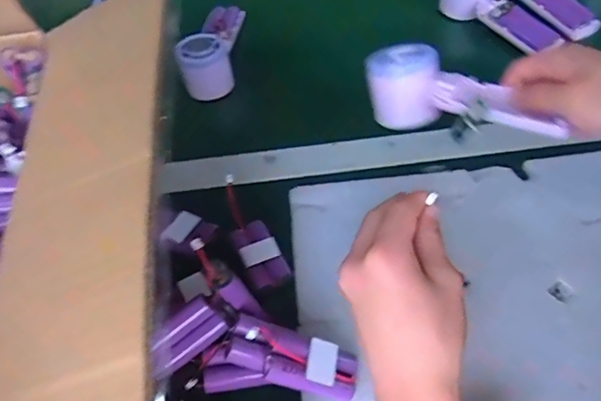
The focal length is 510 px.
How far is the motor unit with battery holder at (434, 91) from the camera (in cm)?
40.0
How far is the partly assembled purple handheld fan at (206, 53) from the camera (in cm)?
60.9
